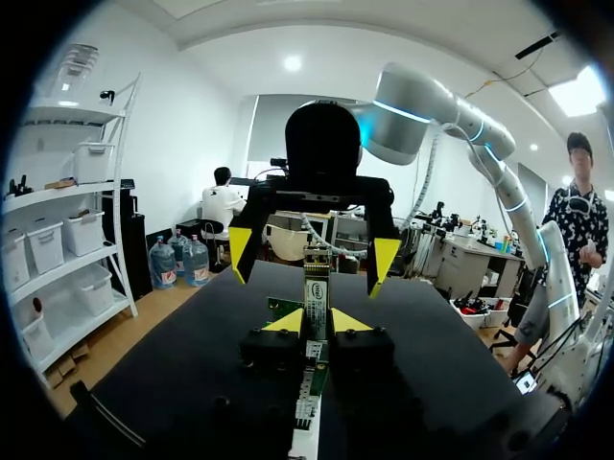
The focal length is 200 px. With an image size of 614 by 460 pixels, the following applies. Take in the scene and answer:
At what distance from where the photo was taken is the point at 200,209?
2.533 metres

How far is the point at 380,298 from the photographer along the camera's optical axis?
51.3 centimetres

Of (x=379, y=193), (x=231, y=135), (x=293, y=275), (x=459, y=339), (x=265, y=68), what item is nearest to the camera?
(x=379, y=193)

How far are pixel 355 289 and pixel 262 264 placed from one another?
30.8 centimetres

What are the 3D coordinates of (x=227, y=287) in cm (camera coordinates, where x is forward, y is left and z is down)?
(46.7, 22.5, 13.4)

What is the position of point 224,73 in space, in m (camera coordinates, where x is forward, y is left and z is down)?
(1.920, 1.288, -2.251)

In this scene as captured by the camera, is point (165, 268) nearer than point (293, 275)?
No

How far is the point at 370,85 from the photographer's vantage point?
7.012ft

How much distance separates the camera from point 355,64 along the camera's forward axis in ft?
5.607

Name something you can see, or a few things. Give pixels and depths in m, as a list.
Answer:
- optical module (317, 300): 0.115 m

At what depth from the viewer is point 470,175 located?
2520mm

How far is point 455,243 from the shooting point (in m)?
1.654

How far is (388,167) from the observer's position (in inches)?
110.83

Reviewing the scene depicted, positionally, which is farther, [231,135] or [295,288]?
[231,135]

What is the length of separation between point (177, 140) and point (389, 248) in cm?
261.7

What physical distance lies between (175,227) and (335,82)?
113.24 inches

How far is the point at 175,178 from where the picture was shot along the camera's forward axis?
1931 mm

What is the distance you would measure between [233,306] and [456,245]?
6.514ft
